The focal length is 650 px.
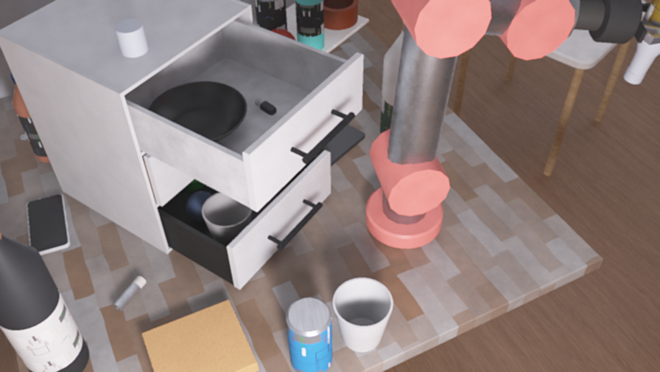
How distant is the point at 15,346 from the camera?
0.920 meters

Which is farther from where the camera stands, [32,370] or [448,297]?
[448,297]

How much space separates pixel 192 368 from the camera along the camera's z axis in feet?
3.234

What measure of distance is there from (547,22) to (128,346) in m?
0.817

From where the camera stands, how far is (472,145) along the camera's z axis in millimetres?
1371

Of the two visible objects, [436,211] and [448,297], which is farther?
[436,211]

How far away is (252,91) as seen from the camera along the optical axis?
1109mm

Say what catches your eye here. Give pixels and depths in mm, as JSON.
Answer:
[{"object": "can", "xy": [309, 335], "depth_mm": 915}, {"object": "cup", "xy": [362, 311], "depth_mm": 1059}, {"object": "box", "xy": [201, 343], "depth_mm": 1016}, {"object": "plug", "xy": [266, 106], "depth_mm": 1059}]

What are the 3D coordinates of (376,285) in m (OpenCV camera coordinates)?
(0.072, 0.155, 1.016)

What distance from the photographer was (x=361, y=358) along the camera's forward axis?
3.351ft

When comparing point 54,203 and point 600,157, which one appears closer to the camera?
point 54,203

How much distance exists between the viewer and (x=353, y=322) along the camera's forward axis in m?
1.063

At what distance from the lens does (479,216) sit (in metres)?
1.228

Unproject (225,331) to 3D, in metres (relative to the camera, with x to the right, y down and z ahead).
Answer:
(-0.166, 0.229, 1.031)

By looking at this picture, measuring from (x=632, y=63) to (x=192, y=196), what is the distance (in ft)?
2.604

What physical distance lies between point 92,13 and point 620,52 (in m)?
1.778

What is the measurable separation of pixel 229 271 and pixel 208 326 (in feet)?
0.328

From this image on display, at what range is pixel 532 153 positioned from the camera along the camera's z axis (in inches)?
89.97
